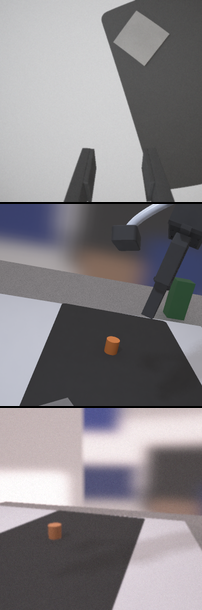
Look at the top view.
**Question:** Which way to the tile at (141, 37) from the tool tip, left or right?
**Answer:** right

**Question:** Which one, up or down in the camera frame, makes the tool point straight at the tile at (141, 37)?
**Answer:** up

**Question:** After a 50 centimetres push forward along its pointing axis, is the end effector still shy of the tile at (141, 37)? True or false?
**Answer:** False.

